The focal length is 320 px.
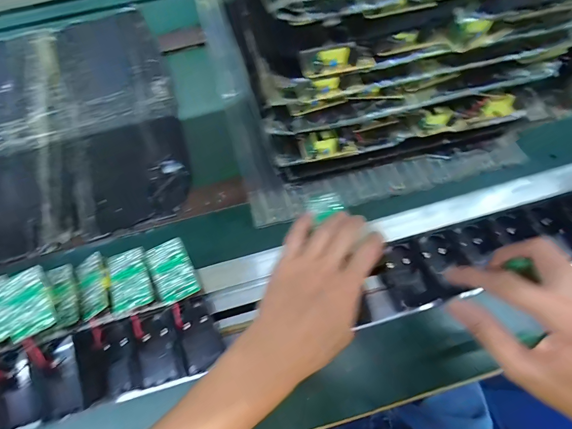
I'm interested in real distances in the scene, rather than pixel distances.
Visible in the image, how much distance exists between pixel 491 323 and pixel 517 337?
0.058 ft

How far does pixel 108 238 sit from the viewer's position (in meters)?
0.424

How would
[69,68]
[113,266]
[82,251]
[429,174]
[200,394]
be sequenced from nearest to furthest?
[200,394] → [113,266] → [82,251] → [429,174] → [69,68]

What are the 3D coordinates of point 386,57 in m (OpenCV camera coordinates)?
(0.093, -0.146, 0.309)

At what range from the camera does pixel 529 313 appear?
0.782 feet

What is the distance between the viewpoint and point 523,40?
1.151ft

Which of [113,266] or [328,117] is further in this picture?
[328,117]

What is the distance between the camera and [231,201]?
1.461 feet

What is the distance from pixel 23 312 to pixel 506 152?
637mm

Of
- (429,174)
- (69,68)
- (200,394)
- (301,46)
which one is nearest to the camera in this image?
(200,394)

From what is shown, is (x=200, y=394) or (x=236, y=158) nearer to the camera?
(x=200, y=394)

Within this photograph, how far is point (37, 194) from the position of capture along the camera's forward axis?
453 mm

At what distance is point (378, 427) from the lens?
17.48 inches

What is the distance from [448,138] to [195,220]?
13.90 inches

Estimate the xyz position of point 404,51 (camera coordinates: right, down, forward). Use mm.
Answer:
(108, -149, 305)

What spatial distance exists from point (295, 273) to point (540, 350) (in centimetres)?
18.7

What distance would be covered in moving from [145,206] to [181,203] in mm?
52

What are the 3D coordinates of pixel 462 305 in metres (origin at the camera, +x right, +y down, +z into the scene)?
(0.146, 0.076, 0.266)

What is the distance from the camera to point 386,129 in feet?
1.378

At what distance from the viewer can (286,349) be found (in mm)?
265

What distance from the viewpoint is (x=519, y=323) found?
0.791ft

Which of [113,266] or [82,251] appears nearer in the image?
[113,266]

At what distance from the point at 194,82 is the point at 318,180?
0.284 m
